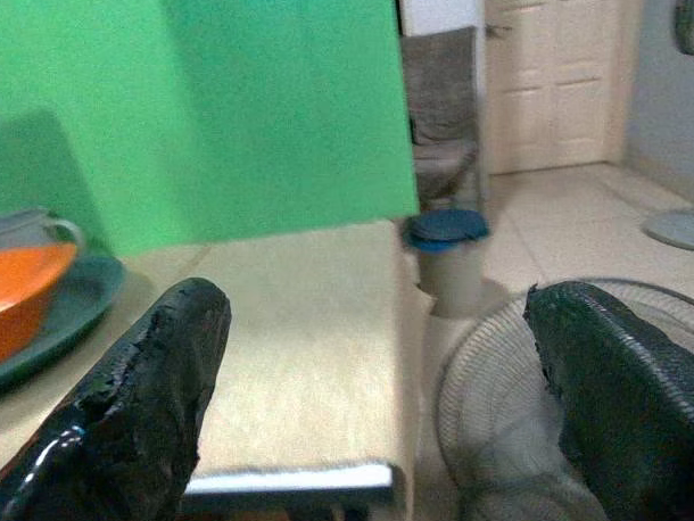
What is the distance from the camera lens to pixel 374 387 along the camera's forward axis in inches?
11.77

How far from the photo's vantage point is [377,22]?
1.568ft

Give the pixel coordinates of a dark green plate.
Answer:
[63, 323]

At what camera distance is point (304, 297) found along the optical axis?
1.388 ft

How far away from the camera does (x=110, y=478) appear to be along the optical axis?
60mm

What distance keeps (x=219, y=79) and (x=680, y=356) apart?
53.7cm

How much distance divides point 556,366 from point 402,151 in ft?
1.532

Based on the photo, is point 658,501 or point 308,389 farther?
point 308,389

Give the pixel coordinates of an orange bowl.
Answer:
[19, 294]

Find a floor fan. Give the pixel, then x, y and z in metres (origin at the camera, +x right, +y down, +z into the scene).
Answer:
[497,389], at (0.246, 0.211, 0.750)

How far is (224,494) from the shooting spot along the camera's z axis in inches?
10.19

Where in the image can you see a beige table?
[302,344]

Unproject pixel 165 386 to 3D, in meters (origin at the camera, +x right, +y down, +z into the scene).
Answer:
(-0.028, 0.019, 0.070)

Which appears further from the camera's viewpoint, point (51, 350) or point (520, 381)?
point (520, 381)

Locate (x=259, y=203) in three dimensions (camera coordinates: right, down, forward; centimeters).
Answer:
(-10.8, -7.1, 57.5)

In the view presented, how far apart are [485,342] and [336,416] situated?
1.745 feet

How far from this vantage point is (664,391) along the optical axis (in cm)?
6.2

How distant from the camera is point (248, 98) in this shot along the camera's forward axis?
1.718ft

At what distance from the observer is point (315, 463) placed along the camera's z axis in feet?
0.818

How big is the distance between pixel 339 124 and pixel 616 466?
1.621 feet

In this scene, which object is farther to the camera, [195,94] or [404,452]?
[195,94]
